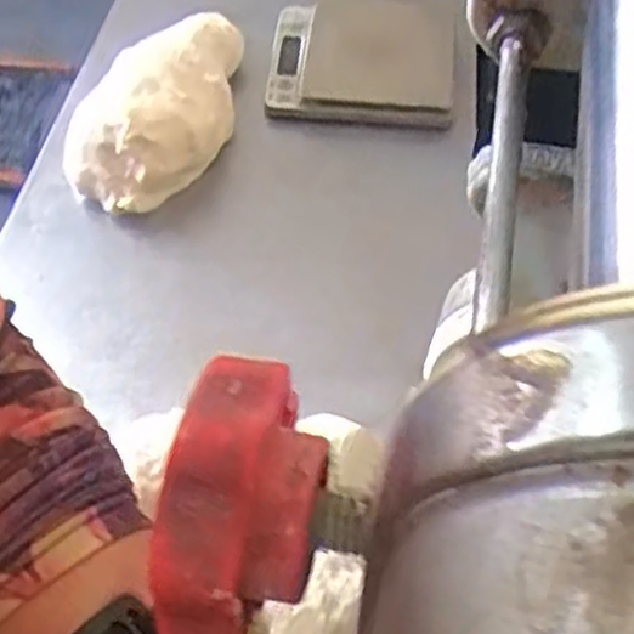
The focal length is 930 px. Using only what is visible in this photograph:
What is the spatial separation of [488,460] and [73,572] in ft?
0.774

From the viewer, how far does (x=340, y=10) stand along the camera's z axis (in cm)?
69.0

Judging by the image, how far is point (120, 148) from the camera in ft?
1.806

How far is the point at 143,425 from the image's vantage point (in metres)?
0.476

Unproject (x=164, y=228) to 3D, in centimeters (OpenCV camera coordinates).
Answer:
(-9.3, -5.3, 57.1)

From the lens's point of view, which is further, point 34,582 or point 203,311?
point 203,311

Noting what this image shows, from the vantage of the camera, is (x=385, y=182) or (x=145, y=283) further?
(x=385, y=182)

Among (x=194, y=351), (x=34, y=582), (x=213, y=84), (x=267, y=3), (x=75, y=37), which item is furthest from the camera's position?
(x=75, y=37)

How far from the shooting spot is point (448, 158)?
624mm

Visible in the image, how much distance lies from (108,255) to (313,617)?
0.273m

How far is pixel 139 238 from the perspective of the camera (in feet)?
1.875

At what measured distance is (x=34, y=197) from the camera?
597 mm

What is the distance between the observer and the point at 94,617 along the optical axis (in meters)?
0.298

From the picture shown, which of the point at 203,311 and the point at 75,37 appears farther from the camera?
the point at 75,37

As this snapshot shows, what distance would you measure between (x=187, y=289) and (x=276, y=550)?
42.3 centimetres

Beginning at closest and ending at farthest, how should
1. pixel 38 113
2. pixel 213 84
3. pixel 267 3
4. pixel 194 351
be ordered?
pixel 194 351 → pixel 213 84 → pixel 267 3 → pixel 38 113

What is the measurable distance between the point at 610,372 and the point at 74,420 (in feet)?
0.896

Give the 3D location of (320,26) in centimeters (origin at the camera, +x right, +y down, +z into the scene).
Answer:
(0.2, -20.5, 67.2)

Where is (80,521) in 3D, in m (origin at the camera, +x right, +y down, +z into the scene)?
(-0.081, 0.070, 0.314)

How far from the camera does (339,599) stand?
15.70 inches

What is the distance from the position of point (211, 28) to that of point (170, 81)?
2.78 inches

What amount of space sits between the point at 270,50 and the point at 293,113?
50 millimetres

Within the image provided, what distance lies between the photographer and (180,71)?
1.948 feet
